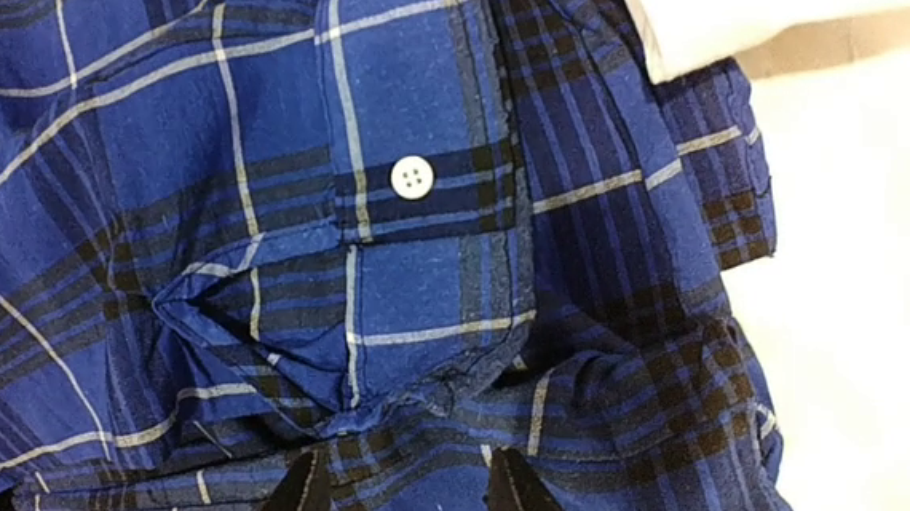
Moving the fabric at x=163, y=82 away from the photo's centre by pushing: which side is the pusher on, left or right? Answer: right
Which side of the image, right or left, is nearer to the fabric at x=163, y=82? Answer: left
